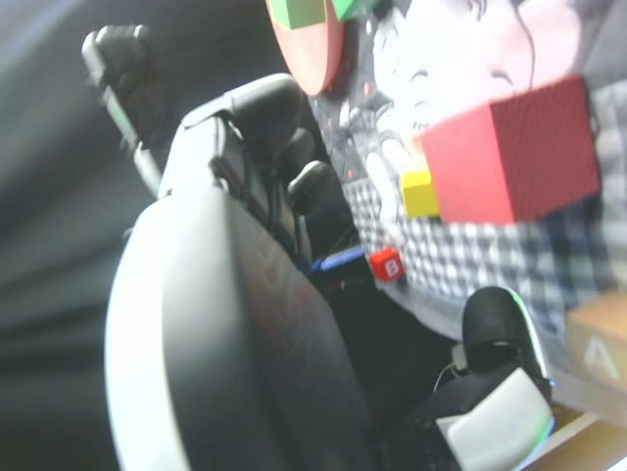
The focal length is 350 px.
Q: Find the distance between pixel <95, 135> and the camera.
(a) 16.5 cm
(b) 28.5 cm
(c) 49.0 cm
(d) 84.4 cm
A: c
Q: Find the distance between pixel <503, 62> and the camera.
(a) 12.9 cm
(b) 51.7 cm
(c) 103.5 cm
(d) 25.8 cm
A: a
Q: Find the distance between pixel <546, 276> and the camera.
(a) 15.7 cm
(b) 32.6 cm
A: a
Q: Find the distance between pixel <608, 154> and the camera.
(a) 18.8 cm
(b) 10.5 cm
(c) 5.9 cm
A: b
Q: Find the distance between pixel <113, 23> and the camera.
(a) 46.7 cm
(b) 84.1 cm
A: a
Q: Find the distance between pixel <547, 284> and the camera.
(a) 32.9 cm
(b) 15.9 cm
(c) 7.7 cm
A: b
